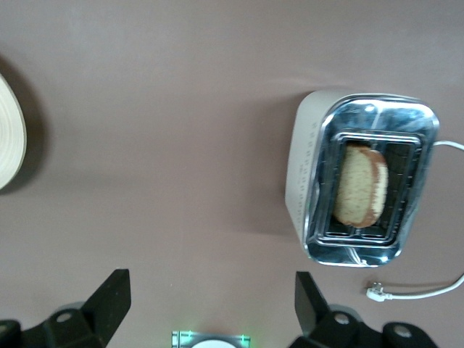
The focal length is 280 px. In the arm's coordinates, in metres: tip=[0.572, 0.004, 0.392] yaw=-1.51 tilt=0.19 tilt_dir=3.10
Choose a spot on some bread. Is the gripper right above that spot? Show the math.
Bread: at (359, 201)
Going straight down, the gripper lands at: (229, 144)
Error right in the image ≈ 0.167 m
Error up in the image ≈ -0.032 m
Image right, in the arm's axes = (cos(yaw), sin(yaw)) = (cos(-1.51), sin(-1.51)) = (0.061, -0.998)
Image up, in the arm's axes = (-sin(yaw), cos(yaw)) = (0.998, 0.061)
Move = error right × image right + error up × image up = 0.167 × (0.061, -0.998) + (-0.032) × (0.998, 0.061) = (-0.022, -0.169) m
Target = tip + move = (0.572, 0.004) + (-0.022, -0.169) = (0.550, -0.165) m
Distance to move = √((-0.022)² + (-0.169)²) = 0.170 m
Lined up (within 0.02 m)? 0.170 ≥ 0.02, so no
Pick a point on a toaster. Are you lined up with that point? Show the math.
Toaster: at (396, 126)
Going straight down, the gripper lands at: (229, 144)
Error right in the image ≈ 0.213 m
Error up in the image ≈ 0.057 m
Image right, in the arm's axes = (cos(yaw), sin(yaw)) = (cos(-1.51), sin(-1.51)) = (0.061, -0.998)
Image up, in the arm's axes = (-sin(yaw), cos(yaw)) = (0.998, 0.061)
Move = error right × image right + error up × image up = 0.213 × (0.061, -0.998) + 0.057 × (0.998, 0.061) = (0.070, -0.209) m
Target = tip + move = (0.572, 0.004) + (0.070, -0.209) = (0.642, -0.205) m
Distance to move = √(0.070² + (-0.209)²) = 0.220 m
Lined up (within 0.02 m)? 0.220 ≥ 0.02, so no
